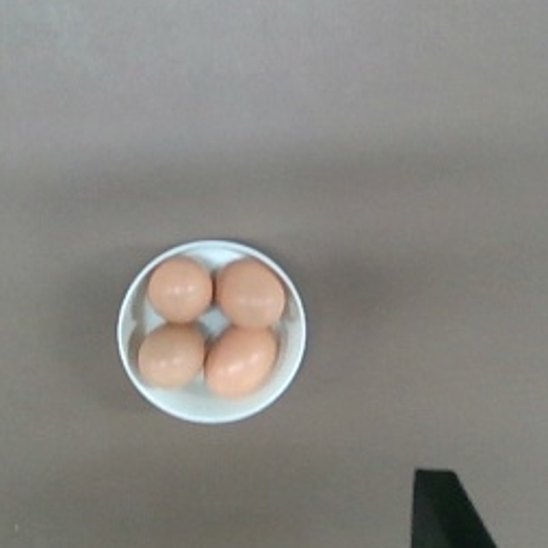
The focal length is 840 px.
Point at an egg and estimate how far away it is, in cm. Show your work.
Position in the image: (239, 362)
Opposite edges: (206, 362), (274, 362)
Apparent size = 274 - 206 = 68 px
True size ≈ 4.3 cm
Distance = focal length × true size / apparent size = 840 × 4.3 / 68 = 53.1 cm
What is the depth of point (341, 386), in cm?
58.8
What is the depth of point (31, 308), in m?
0.572
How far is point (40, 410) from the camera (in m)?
0.583
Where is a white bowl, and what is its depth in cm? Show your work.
Position in the image: (191, 403)
Opposite edges: (118, 332), (304, 332)
Apparent size = 304 - 118 = 186 px
True size ≈ 12.0 cm
Distance = focal length × true size / apparent size = 840 × 12.0 / 186 = 54.2 cm
